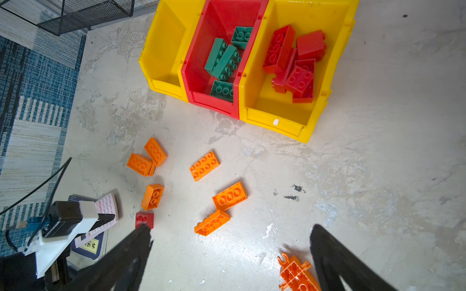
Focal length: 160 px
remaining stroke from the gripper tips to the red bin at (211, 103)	254 mm
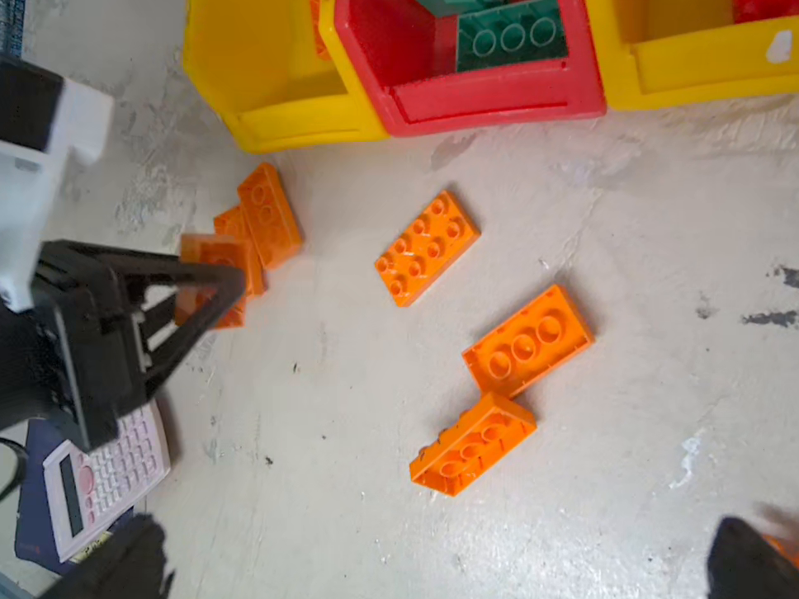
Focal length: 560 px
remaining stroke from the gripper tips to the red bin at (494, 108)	210 mm
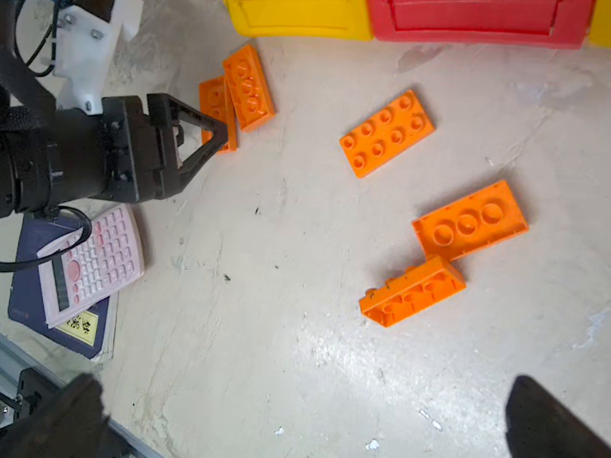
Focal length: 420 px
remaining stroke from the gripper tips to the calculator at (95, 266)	281 mm
